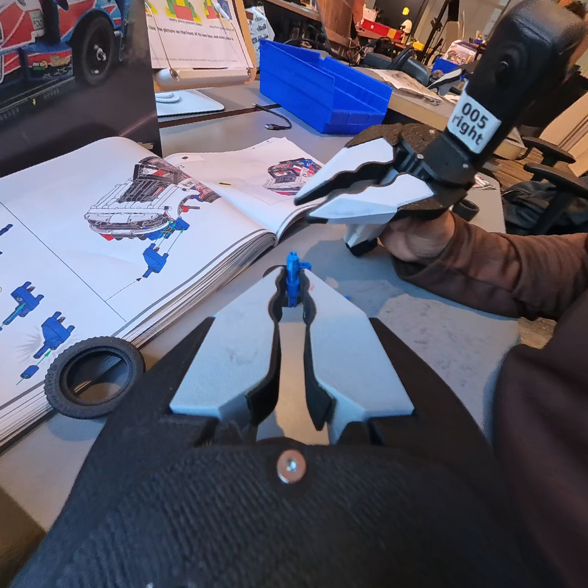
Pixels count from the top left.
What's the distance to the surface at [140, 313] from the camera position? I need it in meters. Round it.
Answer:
around 0.17 m
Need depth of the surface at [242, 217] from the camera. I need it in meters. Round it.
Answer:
around 0.24 m
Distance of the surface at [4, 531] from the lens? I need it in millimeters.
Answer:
around 110 mm
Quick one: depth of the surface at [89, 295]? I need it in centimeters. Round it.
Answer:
around 17 cm
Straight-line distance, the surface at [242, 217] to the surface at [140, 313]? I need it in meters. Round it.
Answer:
around 0.13 m
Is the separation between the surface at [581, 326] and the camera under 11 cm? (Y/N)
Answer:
N
